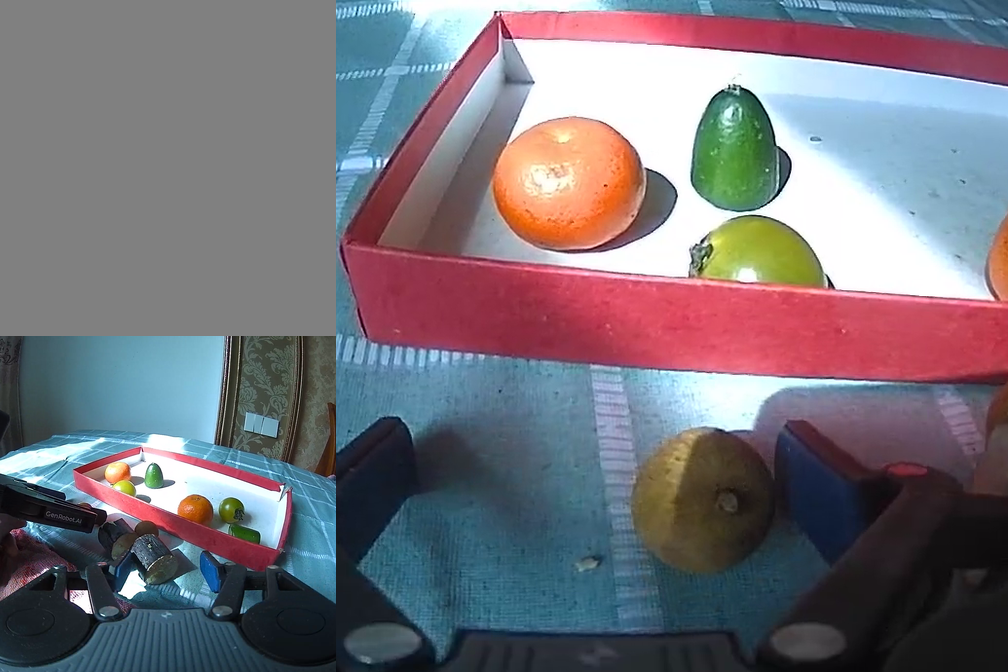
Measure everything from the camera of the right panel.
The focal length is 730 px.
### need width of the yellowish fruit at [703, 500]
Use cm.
2.9cm

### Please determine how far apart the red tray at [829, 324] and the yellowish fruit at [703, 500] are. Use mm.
58mm

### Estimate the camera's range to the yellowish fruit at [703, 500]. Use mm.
130mm

